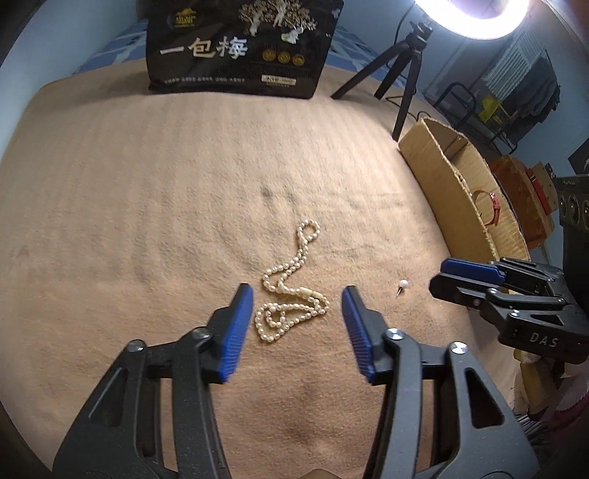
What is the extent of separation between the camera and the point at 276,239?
177 millimetres

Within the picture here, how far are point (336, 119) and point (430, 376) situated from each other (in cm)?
30.6

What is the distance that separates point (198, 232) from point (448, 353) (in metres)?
0.170

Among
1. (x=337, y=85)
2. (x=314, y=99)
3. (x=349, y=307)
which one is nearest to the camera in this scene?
(x=349, y=307)

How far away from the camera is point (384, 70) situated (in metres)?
0.552

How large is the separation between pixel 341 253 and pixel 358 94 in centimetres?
32.7

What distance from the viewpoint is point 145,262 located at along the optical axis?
0.137m

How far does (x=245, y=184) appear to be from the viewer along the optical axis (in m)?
0.192

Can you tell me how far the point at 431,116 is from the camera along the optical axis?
45.4cm

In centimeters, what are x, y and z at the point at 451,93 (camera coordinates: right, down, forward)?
(132.7, -117.8, 130.9)

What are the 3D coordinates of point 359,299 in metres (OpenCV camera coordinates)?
(0.031, 0.032, 0.103)

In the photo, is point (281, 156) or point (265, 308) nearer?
point (265, 308)

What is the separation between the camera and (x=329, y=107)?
0.294 meters

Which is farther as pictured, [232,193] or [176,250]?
[232,193]

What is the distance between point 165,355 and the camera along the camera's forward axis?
65 mm

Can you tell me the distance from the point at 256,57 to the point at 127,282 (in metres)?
0.281

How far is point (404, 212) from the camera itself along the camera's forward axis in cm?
23.7

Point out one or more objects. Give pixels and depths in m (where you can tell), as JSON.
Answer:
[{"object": "tan blanket", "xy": [129, 206], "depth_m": 0.149}, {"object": "pearl necklace", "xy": [294, 291]}]
